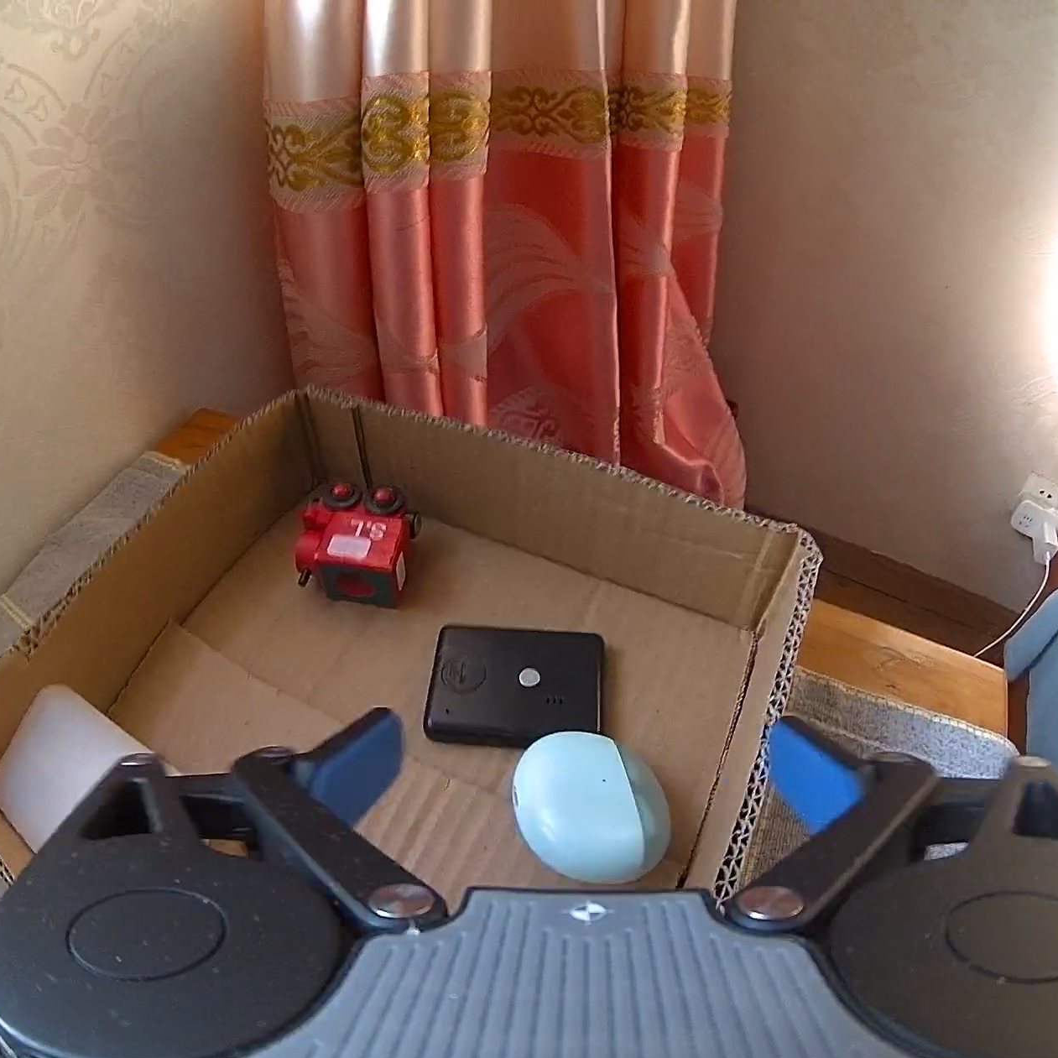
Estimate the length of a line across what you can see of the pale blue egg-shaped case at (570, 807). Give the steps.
Real span ≈ 5.0 cm
Opposite edges: (513, 807), (668, 807)
Span in the image = 668 - 513 = 155 px
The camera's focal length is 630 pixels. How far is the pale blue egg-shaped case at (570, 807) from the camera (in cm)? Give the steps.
Depth = focal length · real span / span in the image = 630 · 5.0 / 155 = 20.3 cm
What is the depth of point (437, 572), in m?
0.284
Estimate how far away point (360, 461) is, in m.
0.291
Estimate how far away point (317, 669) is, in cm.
24.3
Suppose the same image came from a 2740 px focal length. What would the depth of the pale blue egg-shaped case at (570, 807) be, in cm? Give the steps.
Depth = focal length · real span / span in the image = 2740 · 5.0 / 155 = 88.4 cm
